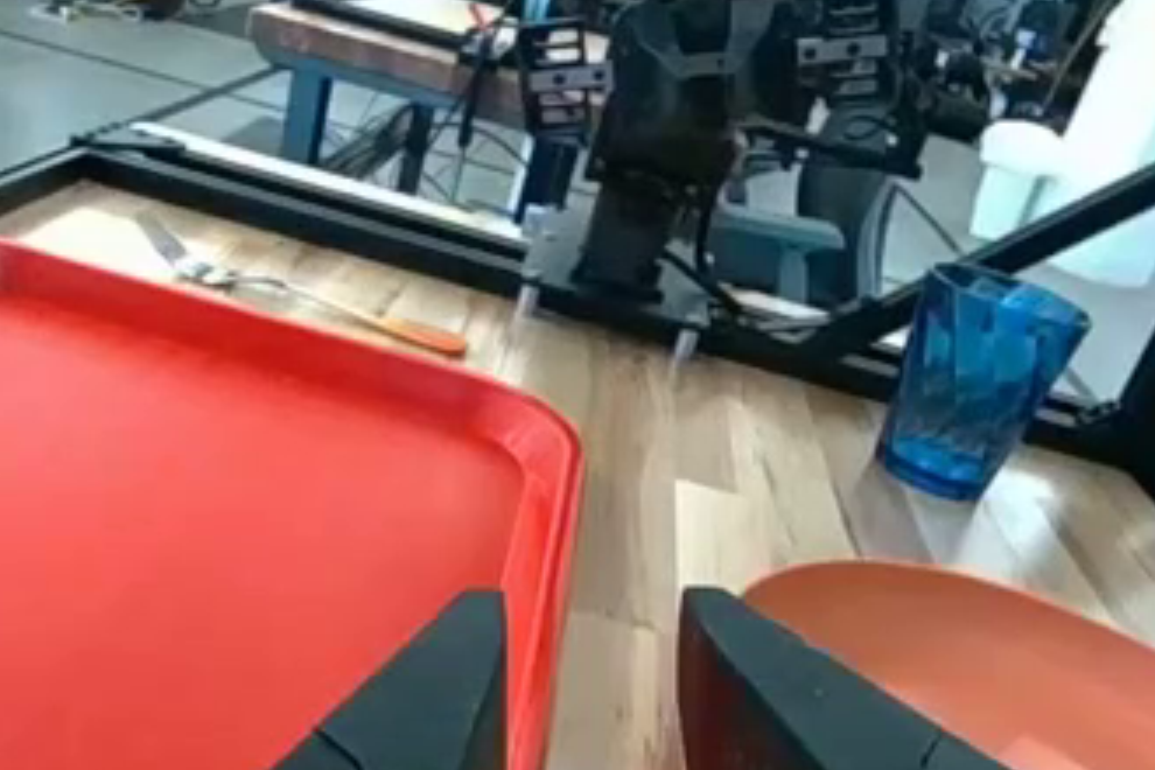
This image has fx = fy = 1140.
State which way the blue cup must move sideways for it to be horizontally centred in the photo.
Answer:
left
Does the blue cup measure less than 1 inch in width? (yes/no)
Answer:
no
